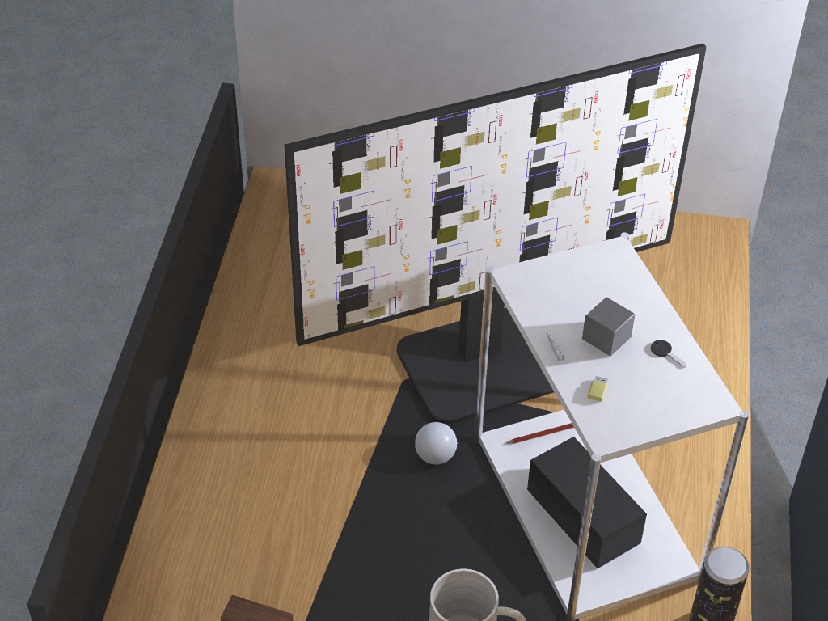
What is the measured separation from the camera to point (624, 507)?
6.422ft

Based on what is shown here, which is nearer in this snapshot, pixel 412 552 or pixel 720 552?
pixel 720 552

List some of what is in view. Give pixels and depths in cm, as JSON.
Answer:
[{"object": "key", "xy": [665, 351], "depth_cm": 179.8}]

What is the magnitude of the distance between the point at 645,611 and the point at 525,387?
38.3cm

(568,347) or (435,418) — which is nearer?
(568,347)

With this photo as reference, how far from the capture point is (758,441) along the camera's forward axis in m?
3.061

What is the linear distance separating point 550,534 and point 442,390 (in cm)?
28.2

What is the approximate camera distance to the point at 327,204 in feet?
6.169

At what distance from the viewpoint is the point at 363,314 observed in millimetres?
2043

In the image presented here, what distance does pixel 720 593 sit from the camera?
183.5cm

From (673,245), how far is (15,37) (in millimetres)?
2164

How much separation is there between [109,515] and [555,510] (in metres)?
0.575

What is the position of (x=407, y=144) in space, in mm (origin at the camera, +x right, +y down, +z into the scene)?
(-7, -199, 1861)

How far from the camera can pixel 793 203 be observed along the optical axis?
3.543 meters

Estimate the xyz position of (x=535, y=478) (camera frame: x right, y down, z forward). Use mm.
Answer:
(158, 218, 2018)

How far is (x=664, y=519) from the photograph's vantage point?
79.76 inches

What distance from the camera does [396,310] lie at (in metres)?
2.064

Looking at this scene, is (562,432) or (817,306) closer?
(562,432)
